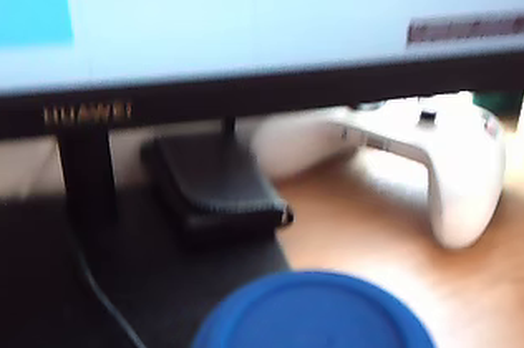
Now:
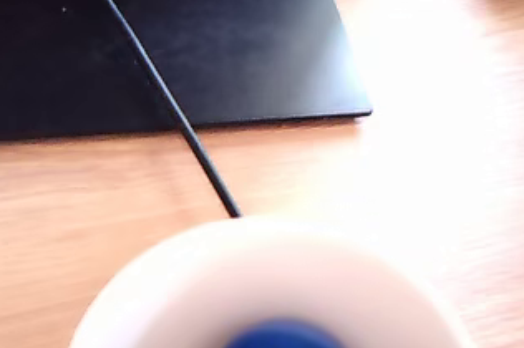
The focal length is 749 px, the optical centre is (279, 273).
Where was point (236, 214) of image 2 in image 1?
out of view
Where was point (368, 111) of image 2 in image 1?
out of view
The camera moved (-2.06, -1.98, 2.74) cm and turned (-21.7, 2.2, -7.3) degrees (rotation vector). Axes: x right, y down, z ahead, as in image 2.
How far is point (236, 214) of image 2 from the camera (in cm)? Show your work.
Same point in image 1: out of view, so can't triangulate
Depth ≈ 25.4 cm
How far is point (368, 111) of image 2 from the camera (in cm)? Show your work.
Same point in image 1: out of view, so can't triangulate
Depth ≈ 29.0 cm
